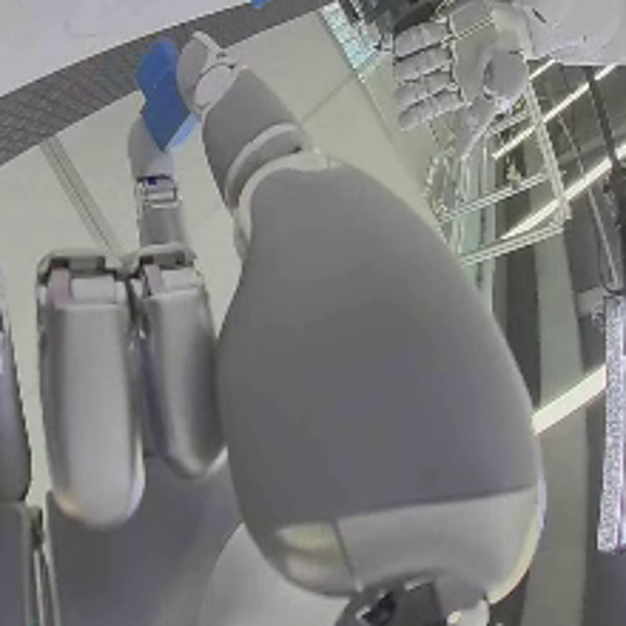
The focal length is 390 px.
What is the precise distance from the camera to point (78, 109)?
251 mm

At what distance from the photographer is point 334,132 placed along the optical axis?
131.7 cm

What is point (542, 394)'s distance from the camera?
8.431 feet

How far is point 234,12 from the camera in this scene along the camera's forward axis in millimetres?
325

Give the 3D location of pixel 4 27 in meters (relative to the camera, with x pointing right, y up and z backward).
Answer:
(-0.117, 0.084, -0.096)

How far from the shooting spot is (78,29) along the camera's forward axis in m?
0.143

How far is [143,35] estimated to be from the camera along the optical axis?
0.216m

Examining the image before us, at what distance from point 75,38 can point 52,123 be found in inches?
4.38

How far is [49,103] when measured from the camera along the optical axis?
19.7 centimetres

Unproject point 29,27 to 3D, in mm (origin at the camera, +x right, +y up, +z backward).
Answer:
(-115, 91, -109)

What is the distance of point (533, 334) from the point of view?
2762mm

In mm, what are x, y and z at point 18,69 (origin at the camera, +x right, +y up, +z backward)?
(-139, 88, -130)

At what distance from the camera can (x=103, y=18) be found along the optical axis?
15.4 cm
